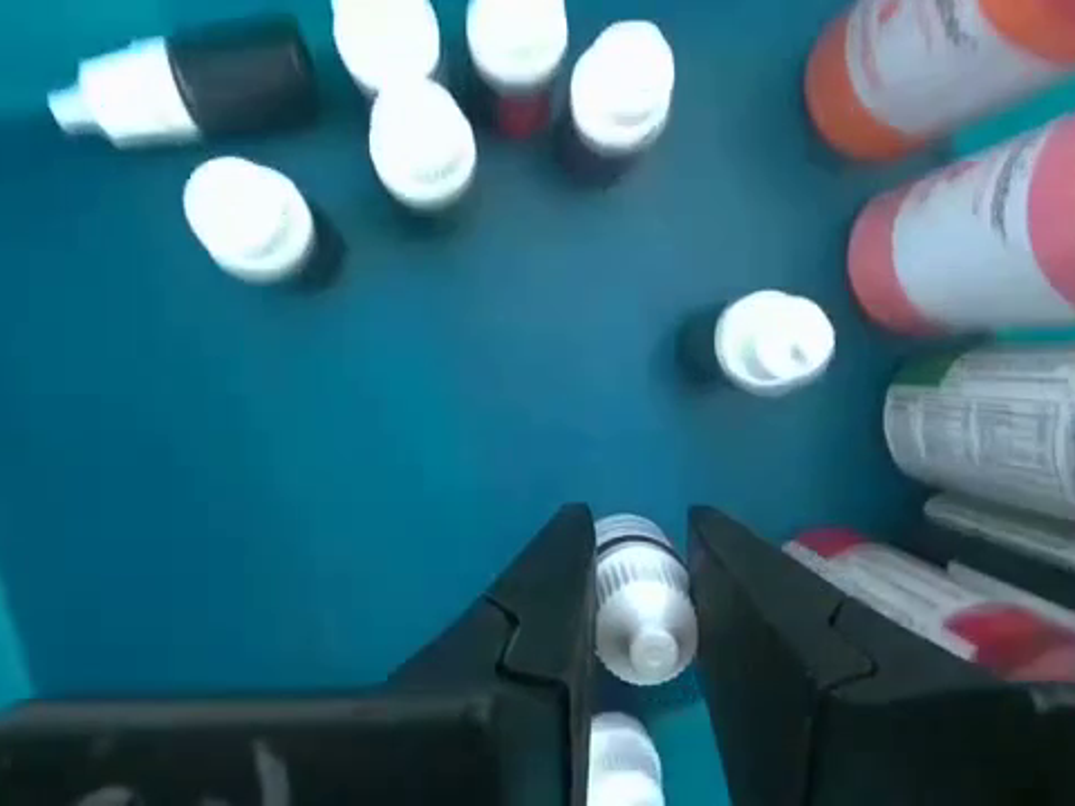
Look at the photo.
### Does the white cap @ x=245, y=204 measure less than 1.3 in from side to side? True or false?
true

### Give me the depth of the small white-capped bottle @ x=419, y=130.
4.8 in

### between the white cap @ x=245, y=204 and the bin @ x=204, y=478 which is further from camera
the bin

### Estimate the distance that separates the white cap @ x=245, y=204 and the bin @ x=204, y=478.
2.8 in

